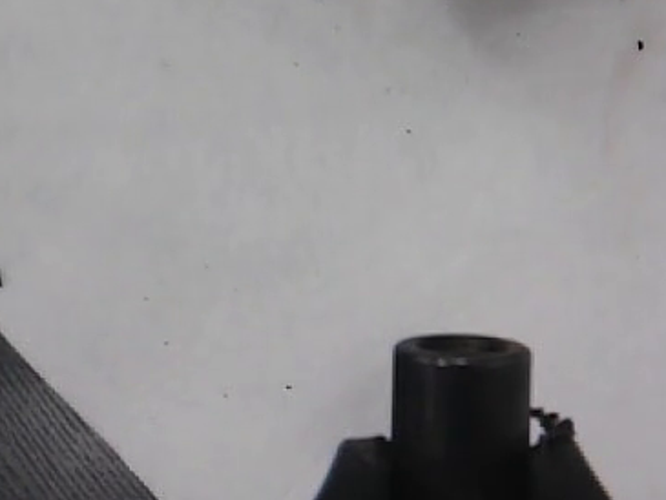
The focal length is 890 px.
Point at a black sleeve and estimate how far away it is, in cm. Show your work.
Position in the image: (460, 396)
Edge pixels: (393, 484), (524, 487)
Apparent size = sqrt((524 - 393)^2 + (487 - 484)^2) = 131 px
Physical size ≈ 1.5 cm
Depth = focal length * physical size / apparent size = 890 * 1.5 / 131 = 10.2 cm
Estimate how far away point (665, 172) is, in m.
0.342
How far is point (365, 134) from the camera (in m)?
0.349
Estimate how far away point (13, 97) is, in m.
0.358
